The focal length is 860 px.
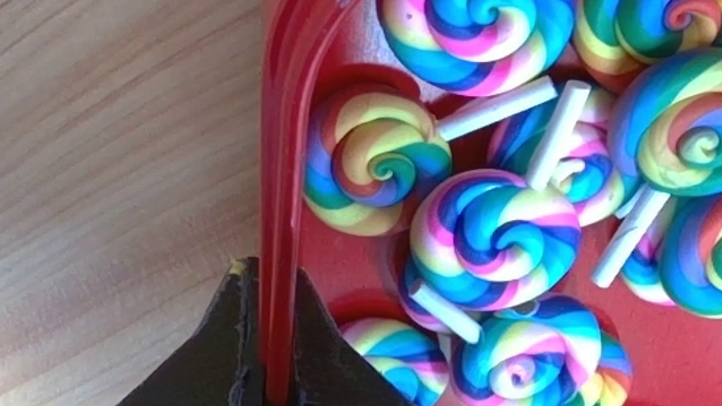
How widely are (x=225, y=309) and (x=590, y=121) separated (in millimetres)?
67

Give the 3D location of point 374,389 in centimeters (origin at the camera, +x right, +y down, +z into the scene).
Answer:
(0.1, 2.0, 9.3)

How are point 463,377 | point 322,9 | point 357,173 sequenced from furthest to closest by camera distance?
point 463,377 > point 357,173 > point 322,9

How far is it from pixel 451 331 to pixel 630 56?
5.5 cm

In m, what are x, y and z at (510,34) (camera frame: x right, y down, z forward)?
(0.022, -0.025, 0.128)

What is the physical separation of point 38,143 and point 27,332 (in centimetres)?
4.2

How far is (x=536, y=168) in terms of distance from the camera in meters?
0.140

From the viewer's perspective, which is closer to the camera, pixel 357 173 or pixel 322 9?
pixel 322 9

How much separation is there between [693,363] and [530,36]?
0.282ft

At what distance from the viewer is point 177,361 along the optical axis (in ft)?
0.321

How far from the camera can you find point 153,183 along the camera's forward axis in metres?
0.154

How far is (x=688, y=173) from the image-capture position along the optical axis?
139 millimetres

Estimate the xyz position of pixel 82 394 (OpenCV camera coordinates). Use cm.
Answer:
(-5.8, 4.0, 17.5)

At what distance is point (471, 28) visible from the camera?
0.417ft

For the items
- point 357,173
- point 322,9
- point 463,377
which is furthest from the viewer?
point 463,377

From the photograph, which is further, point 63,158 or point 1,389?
point 1,389

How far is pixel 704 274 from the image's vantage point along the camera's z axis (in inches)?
5.97

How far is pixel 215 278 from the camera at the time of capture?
0.169 m

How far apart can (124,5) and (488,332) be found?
0.274 ft

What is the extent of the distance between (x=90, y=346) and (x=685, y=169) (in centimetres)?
11.4

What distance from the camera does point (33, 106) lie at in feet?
0.458

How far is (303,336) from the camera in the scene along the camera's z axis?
0.107 m
